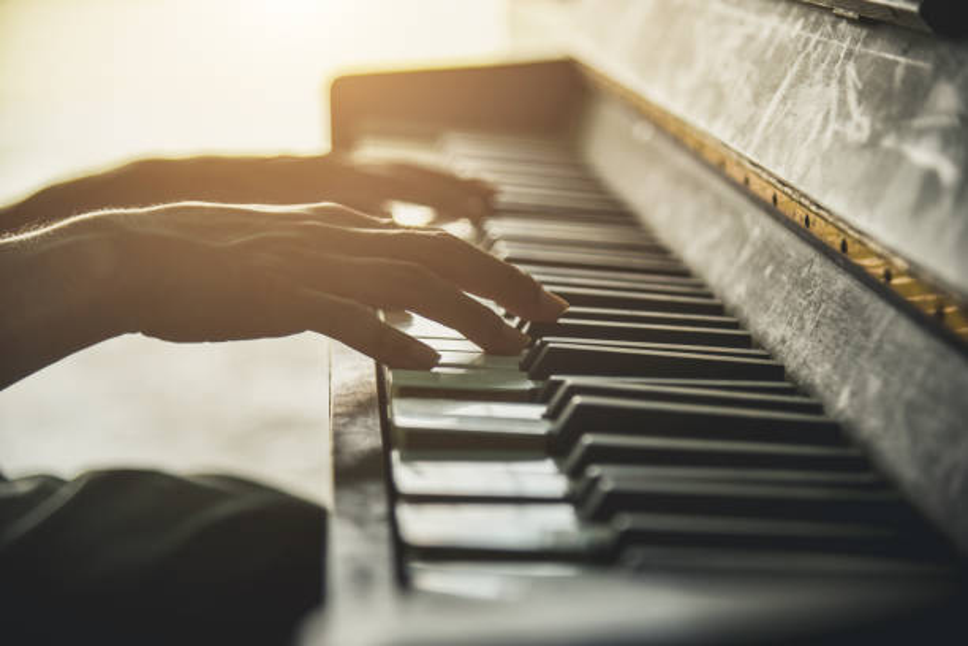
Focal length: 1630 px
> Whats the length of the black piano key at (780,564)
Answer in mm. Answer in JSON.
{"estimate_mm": 90}
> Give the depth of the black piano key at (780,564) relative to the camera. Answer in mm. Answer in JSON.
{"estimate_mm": 447}
